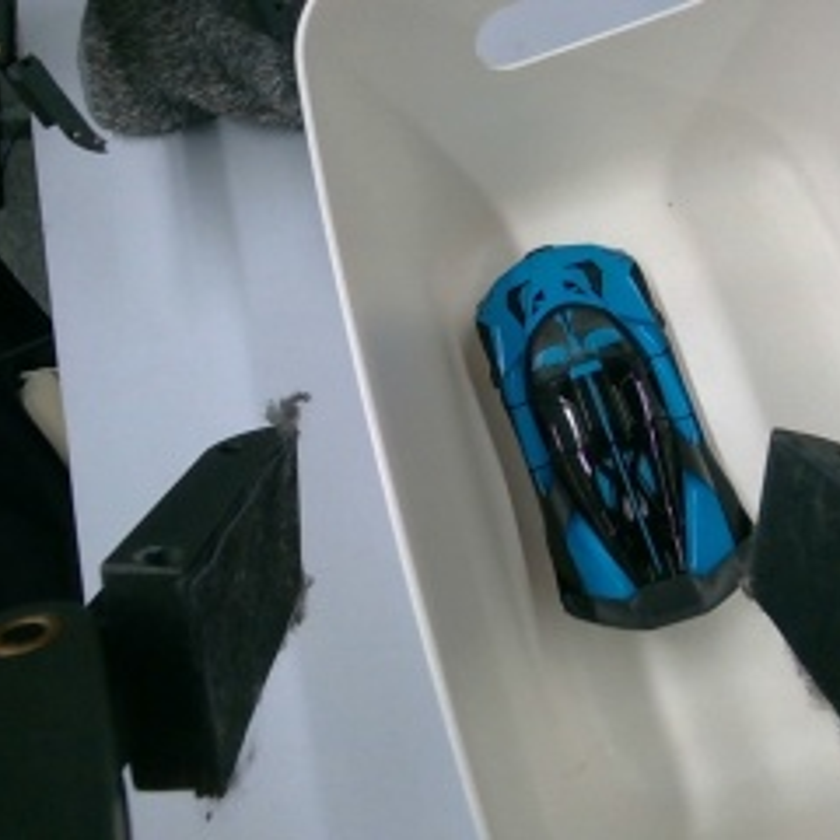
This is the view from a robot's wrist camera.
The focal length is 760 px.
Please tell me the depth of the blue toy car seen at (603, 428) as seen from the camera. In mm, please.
264
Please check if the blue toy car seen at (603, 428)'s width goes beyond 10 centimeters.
No.
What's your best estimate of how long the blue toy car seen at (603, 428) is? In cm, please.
15
